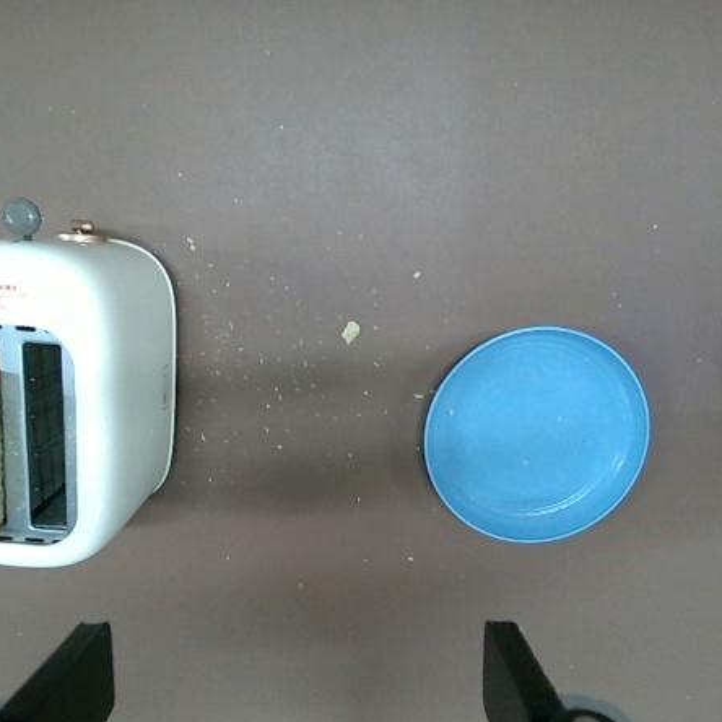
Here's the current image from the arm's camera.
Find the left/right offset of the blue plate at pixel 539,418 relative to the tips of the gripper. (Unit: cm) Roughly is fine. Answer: 19 cm to the right.
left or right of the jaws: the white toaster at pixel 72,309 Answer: Left.
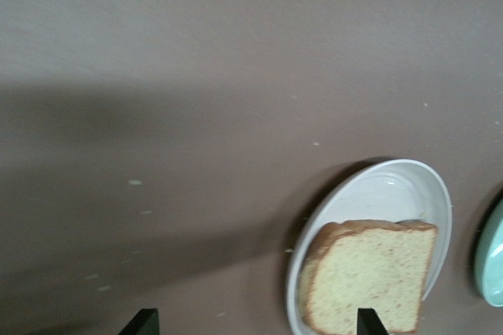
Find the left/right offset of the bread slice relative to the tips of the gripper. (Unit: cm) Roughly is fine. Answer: 9 cm to the right.
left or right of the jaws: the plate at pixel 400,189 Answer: Right.
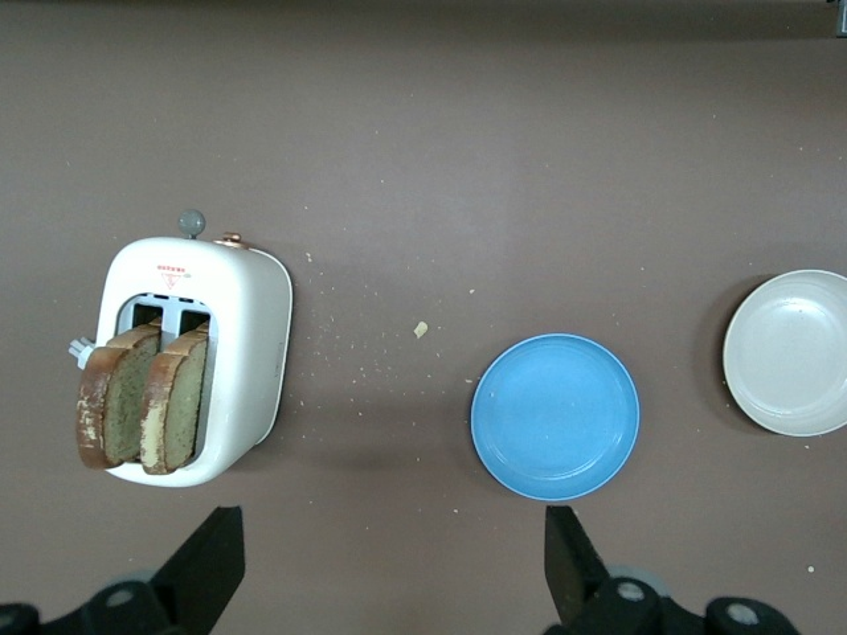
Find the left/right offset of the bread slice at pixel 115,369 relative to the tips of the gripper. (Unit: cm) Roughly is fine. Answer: 23 cm to the left.
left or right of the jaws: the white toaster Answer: Left.
